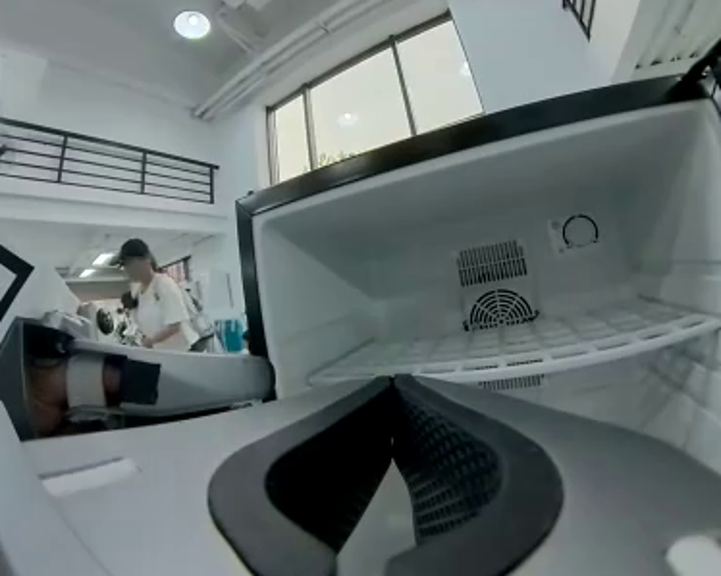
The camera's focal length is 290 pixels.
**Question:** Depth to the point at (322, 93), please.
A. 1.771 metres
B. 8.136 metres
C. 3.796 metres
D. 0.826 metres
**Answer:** C.

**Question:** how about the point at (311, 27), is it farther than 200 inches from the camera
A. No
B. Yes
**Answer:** A.

